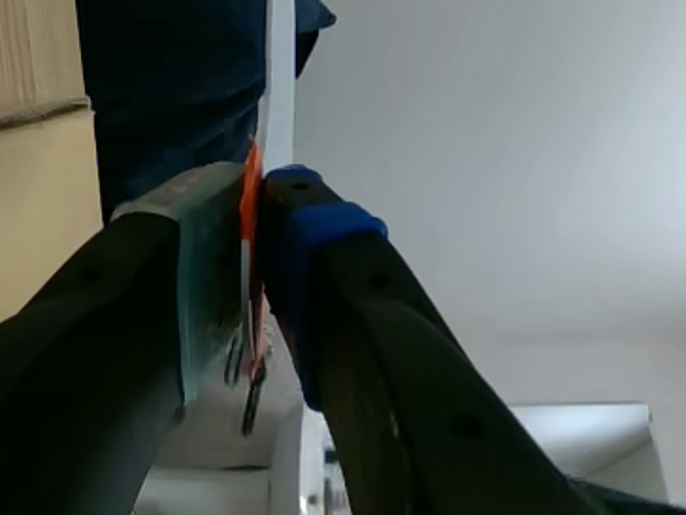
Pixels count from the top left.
Prompt: What's the distance from my viewpoint to point (602, 389) in m? A rough figure will do.
Response: 2.4 m.

Prompt: What distance separates point (685, 353) from the camera in m? A rough figure will do.
Response: 2.4 m.

Prompt: how far away is point (668, 415) from the camera in this shot
In m, please. A rough figure will do.
Response: 2.3 m.

Prompt: At what distance from the camera does point (617, 165) appear in m? A rough figure will do.
Response: 1.5 m.

Prompt: For this image, determine the depth of point (577, 470). In m, please. A rough figure will do.
Response: 2.7 m.

Prompt: What's farther from the viewpoint: point (202, 481) or point (489, 168)?
Response: Point (202, 481).

Prompt: How far do you reckon point (202, 481) is from point (617, 165) in m? A rough figure will do.
Response: 1.6 m.

